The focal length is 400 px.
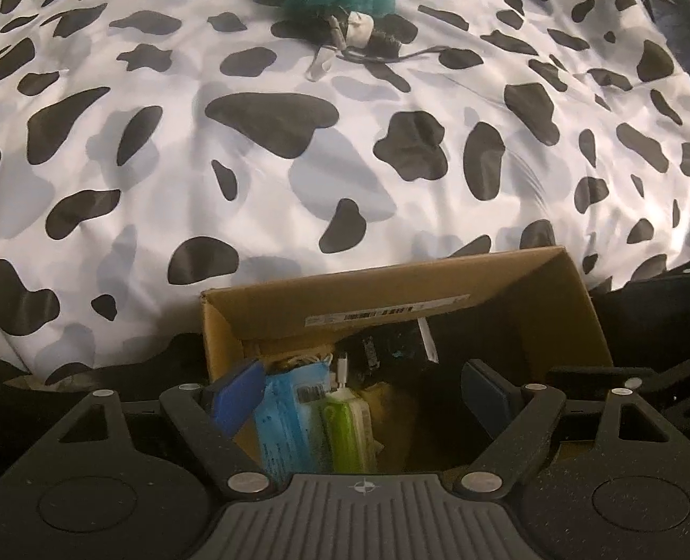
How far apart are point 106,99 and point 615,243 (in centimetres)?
52.1

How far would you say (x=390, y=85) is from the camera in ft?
1.096

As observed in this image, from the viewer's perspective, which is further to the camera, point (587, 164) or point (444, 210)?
point (587, 164)

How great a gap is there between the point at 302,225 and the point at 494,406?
19.6cm

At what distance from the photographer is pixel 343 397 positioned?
1.057ft

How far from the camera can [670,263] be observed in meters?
0.406

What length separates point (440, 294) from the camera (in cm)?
28.5

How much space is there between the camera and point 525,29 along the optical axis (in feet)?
1.494

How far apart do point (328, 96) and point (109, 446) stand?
0.318 metres

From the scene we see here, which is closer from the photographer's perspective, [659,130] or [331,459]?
[331,459]

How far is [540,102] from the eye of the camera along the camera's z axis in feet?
1.153

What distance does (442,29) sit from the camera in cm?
38.6

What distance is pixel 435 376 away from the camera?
1.150 ft

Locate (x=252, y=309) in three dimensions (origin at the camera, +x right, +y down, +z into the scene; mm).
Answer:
(-58, 19, 241)

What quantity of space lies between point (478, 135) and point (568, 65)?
0.310m

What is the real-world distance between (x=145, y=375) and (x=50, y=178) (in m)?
0.178

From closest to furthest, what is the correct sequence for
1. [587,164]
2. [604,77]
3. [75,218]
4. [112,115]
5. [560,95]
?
[75,218]
[112,115]
[587,164]
[560,95]
[604,77]

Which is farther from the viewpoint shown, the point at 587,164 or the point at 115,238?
the point at 587,164

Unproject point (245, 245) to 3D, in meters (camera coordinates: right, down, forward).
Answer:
(-0.067, -0.023, 0.259)

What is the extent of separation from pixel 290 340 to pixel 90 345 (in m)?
0.170

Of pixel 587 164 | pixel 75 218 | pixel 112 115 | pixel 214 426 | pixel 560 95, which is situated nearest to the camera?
pixel 214 426

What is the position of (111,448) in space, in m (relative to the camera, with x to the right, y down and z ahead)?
(-0.048, 0.034, 0.064)

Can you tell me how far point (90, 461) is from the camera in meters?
0.059
